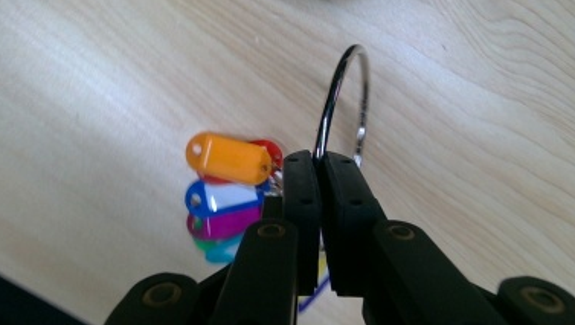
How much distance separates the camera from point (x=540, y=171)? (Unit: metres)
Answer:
around 0.201 m
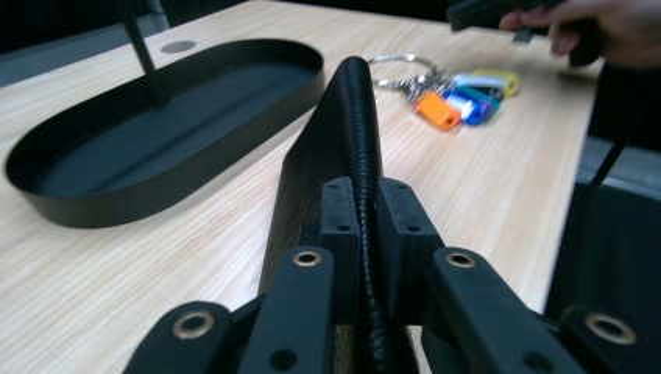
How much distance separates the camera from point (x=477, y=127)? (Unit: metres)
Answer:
around 0.303 m
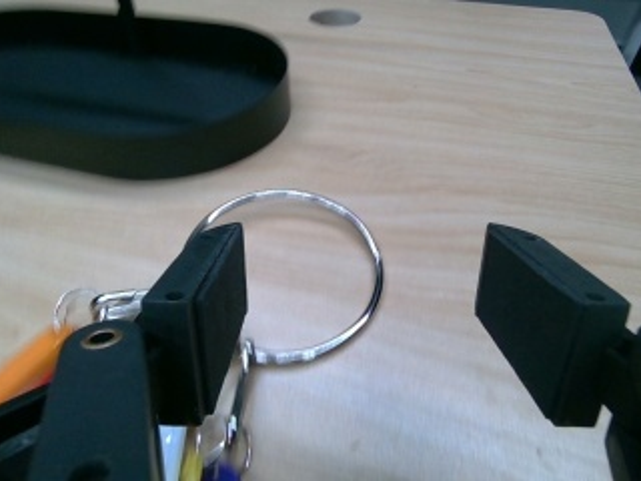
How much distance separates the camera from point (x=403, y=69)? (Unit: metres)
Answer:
around 0.335 m
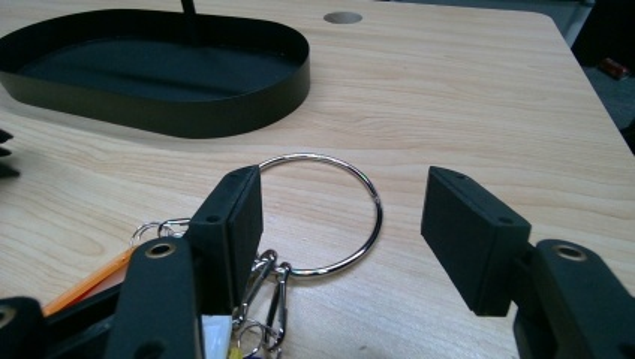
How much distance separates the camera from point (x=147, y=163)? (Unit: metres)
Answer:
around 0.213 m
